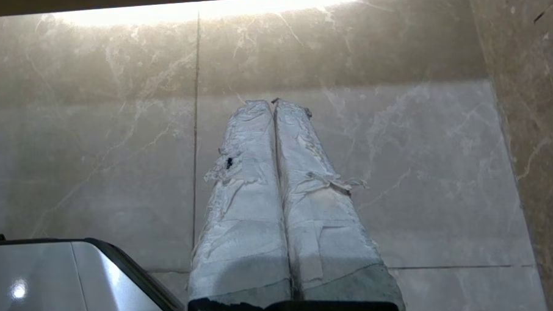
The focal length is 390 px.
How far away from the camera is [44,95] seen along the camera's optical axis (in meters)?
0.690

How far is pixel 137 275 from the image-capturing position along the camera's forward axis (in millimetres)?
472

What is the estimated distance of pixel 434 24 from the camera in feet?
2.505

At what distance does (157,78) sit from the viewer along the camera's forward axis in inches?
28.31

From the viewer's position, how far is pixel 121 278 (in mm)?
446

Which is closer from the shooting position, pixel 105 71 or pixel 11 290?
pixel 11 290

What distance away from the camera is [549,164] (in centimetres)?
60.4

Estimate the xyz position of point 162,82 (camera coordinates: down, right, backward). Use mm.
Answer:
(-137, -215, -718)

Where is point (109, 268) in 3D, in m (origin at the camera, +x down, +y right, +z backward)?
(0.130, -0.193, -0.445)

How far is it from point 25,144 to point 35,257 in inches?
13.33

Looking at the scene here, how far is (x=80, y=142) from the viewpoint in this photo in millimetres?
681

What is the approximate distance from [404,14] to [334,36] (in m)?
0.143

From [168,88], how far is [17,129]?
28.5 centimetres

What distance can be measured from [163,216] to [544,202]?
0.586 meters

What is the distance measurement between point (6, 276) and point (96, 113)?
0.358 meters

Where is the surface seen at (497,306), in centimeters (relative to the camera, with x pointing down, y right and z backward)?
(22.3, 32.5, -62.6)

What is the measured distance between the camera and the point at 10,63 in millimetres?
704

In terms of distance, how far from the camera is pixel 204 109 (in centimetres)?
70.9

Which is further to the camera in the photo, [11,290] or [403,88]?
[403,88]

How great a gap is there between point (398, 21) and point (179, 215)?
1.789 ft
